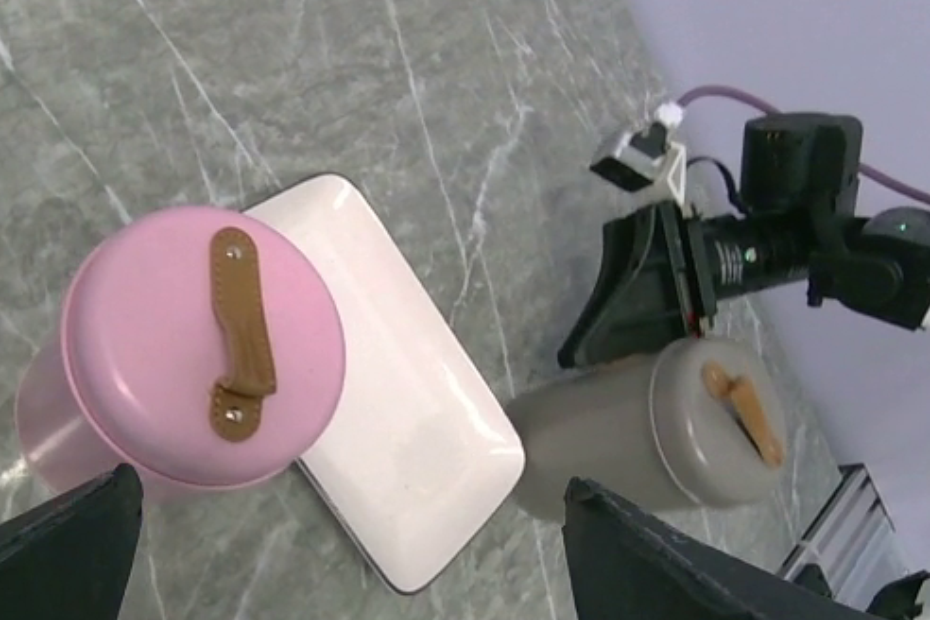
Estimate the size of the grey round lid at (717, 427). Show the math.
Actual size ≈ 10.0 cm
Edges: (709, 340), (726, 505)
Size in the image = √((726 − 709)² + (505 − 340)²) = 166 px
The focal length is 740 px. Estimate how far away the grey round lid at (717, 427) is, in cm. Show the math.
Distance = focal length × actual size ÷ size in the image = 740 × 10.0 ÷ 166 = 44.6 cm
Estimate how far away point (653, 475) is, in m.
0.45
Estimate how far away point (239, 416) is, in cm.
26.6
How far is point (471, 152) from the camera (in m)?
0.61
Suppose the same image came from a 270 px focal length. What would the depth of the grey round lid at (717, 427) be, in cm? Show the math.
Distance = focal length × actual size ÷ size in the image = 270 × 10.0 ÷ 166 = 16.3 cm
